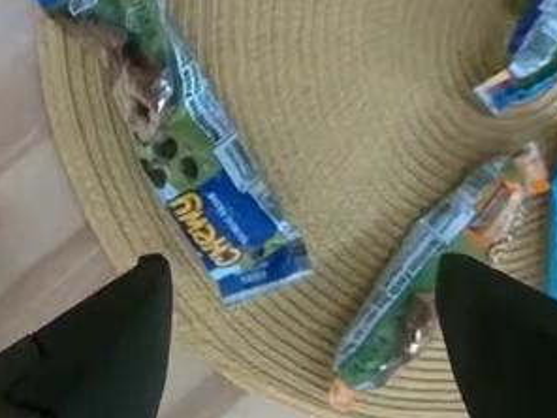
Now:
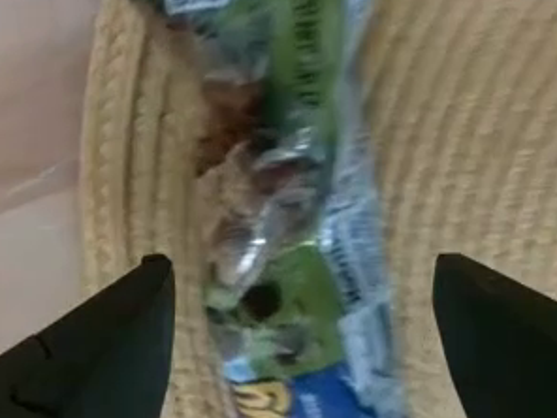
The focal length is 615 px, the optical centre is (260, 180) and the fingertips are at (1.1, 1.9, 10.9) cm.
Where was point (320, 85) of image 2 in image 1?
[153, 24]
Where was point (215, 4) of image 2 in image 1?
[93, 4]
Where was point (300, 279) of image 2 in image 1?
[184, 134]
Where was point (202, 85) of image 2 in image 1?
[100, 45]
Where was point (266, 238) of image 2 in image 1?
[156, 109]
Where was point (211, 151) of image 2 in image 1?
[114, 72]
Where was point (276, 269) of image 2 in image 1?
[169, 132]
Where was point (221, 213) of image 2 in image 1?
[129, 104]
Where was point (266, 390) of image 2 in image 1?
[187, 198]
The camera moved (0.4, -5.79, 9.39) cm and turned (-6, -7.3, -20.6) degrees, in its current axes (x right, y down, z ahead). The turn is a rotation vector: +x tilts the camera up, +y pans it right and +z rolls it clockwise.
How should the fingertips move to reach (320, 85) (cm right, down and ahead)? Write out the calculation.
Same point in image 1: (153, 24)
Lens distortion: small
Corrected for the turn = (153, 24) rotated by (6, 7.3, 20.6) degrees = (303, -59)
Shift in y = -59 − 85 = -144 px
Pixels from centre = -59 − 180 = -239 px
Depth = (focal length × move down − pixels from centre × move ahead) / shift = (615 × (-5.79) − (-239) × 9.39) / (-144) = (-3560.85 − (-2244.21)) / (-144) = -1316.64 / (-144) = 9.1 cm
Right of the camera = (x − centre x) × depth / focal length = (320 − 260) × 9.1 / 615 = 0.9 cm
Down from the camera = (y − centre y) × depth / focal length = (85 − 180) × 9.1 / 615 = -1.4 cm
From the fingertips = (right, down, depth) − fingertips = (0.9, -1.4, 9.1) − (1.1, 1.9, 10.9) = (-0.2, -3.3, -1.8) cm
Between the fingers? no
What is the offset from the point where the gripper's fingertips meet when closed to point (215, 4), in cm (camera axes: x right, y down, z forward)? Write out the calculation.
Same point in image 1: (93, 4)
Lens distortion: small
Corrected for the turn = (93, 4) rotated by (6, 7.3, 20.6) degrees = (253, -98)
Shift in y = -98 − 4 = -102 px
Pixels from centre = -98 − 180 = -278 px
Depth = (focal length × move down − pixels from centre × move ahead) / shift = (615 × (-5.79) − (-278) × 9.39) / (-102) = (-3560.85 − (-2610.42)) / (-102) = -950.43 / (-102) = 9.3 cm
Right of the camera = (x − centre x) × depth / focal length = (215 − 260) × 9.3 / 615 = -0.7 cm
Down from the camera = (y − centre y) × depth / focal length = (4 − 180) × 9.3 / 615 = -2.7 cm
From the fingertips = (right, down, depth) − fingertips = (-0.7, -2.7, 9.3) − (1.1, 1.9, 10.9) = (-1.8, -4.6, -1.6) cm
Between the fingers? no
